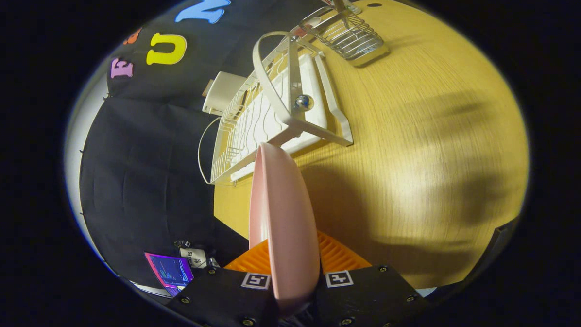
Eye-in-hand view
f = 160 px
Compute the depth of the pink plate @ column 281, row 216 in camera coordinates. Roughly is fine.
About 0.08m.
Work out how far the point at column 191, row 250 is from the camera's viewpoint. Roughly is fine.
Roughly 0.80m from the viewpoint.
From this vantage point, how far off is the point at column 290, row 234? Roughly is fine.
The point at column 290, row 234 sits about 0.07m away.
Is the point at column 400, row 218 located more distant from the camera compared to the point at column 341, row 100? Yes or no?
No
